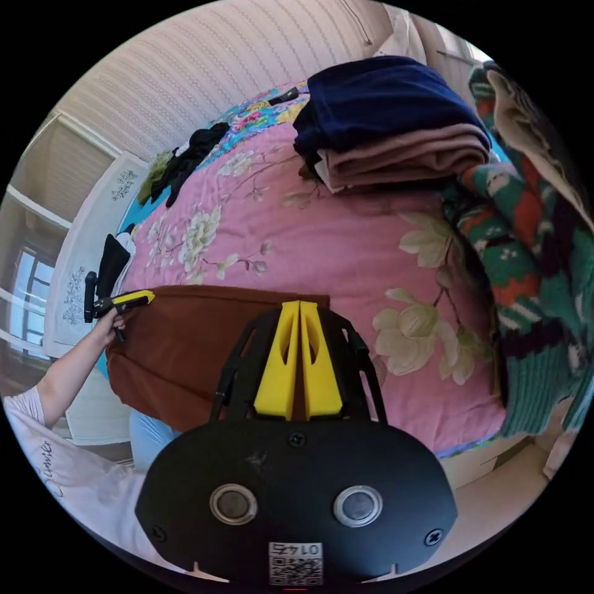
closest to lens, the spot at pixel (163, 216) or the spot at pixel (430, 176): spot at pixel (430, 176)
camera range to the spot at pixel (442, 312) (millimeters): 140
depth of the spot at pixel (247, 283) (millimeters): 228
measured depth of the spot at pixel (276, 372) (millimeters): 71
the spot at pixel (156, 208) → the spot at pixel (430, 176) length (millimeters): 894
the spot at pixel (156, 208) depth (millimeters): 524
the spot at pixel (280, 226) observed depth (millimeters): 236
